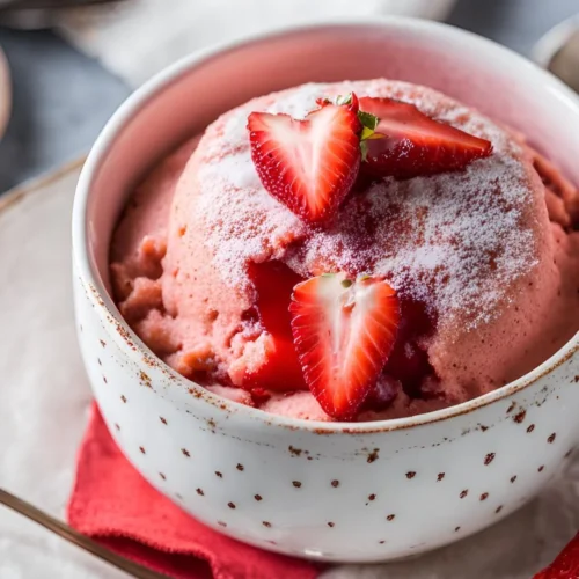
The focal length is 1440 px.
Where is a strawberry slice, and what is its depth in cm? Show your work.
Location: (343, 337)
Opposite edges: (338, 418), (345, 276)
Size in pixels = √((345 - 338)² + (418 - 276)²) = 142 px
Real size ≈ 3.1 cm
Distance from the camera = focal length × real size / size in pixels = 1440 × 3.1 / 142 = 31.4 cm
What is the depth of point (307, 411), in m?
0.321
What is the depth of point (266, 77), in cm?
39.4
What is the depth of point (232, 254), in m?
0.337
